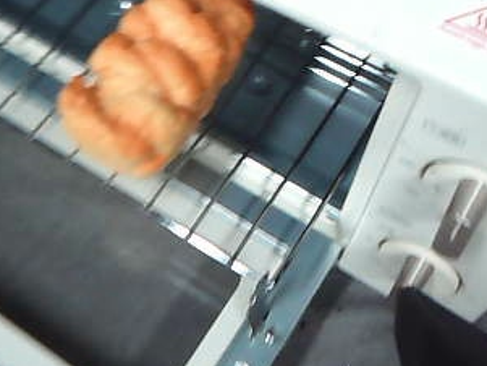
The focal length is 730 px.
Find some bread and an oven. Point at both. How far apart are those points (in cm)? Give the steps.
Bread: at (160, 72), depth ~ 30.7 cm
Oven: at (431, 115), depth ~ 22.9 cm
Difference across the image ~ 8.9 cm
Depth difference = 30.7 - 22.9 = 7.8 cm
Distance = sqrt(difference across the image**2 + depth difference**2) = sqrt(8.9**2 + 7.8**2) = 11.8 cm
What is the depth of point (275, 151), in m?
0.399
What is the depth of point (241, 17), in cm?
32.9
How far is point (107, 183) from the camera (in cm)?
41.5
